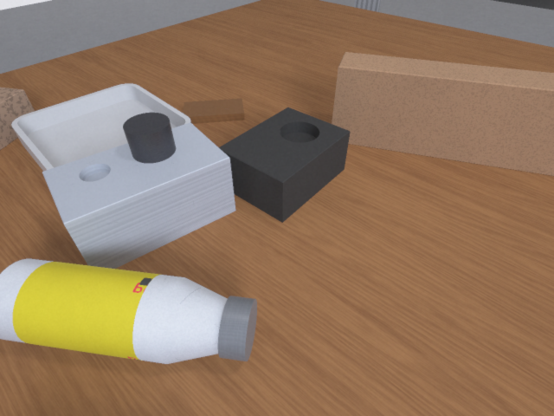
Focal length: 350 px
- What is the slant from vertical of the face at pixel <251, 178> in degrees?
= 0
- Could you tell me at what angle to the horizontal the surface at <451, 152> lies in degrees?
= 90
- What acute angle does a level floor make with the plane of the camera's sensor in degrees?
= 47
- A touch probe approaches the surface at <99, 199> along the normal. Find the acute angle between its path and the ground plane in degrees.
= 90
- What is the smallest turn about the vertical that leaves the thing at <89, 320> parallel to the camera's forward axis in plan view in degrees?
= 82
